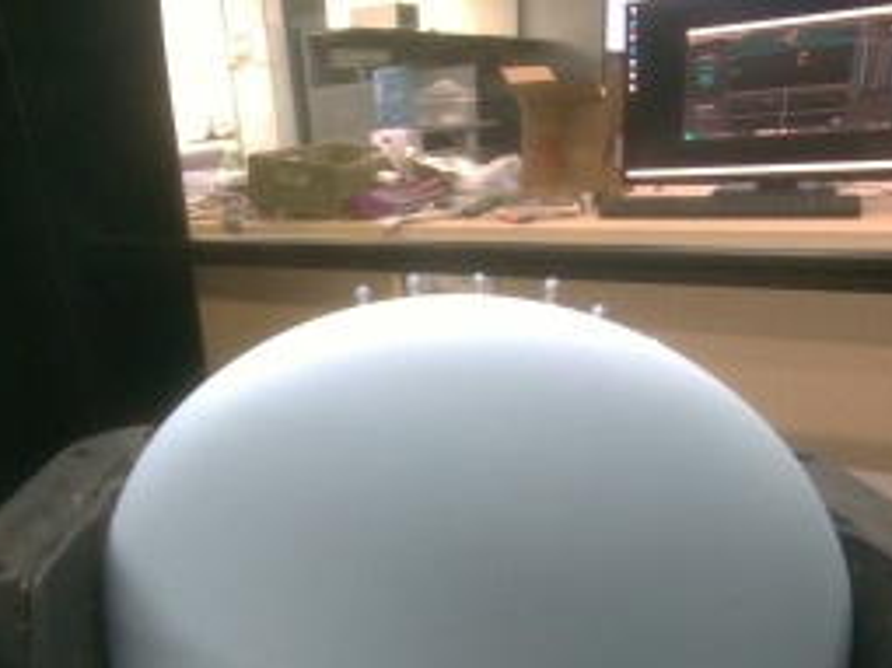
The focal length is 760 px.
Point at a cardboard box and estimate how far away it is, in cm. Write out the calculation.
Pixel: (568, 148)
Edge pixels: (521, 134), (607, 120)
Span in the image = √((607 - 521)² + (134 - 120)²) = 87 px
True span ≈ 17.3 cm
Distance from the camera = focal length × true span / span in the image = 760 × 17.3 / 87 = 151.1 cm
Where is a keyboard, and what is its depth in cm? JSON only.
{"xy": [753, 204], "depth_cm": 143.5}
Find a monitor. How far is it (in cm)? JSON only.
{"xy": [788, 92], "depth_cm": 147.0}
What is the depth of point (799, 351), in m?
1.335
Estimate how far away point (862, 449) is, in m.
1.358
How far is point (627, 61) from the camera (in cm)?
156.4
